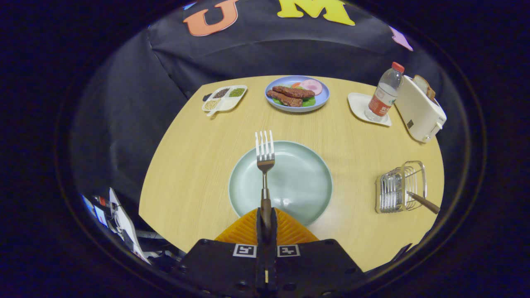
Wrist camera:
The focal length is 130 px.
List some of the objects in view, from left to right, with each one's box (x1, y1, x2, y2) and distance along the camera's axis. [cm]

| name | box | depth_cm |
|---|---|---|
| white divided tray | [202, 85, 247, 111] | 41.4 |
| light green plate | [228, 141, 332, 226] | 25.5 |
| blue plate | [265, 75, 330, 113] | 35.4 |

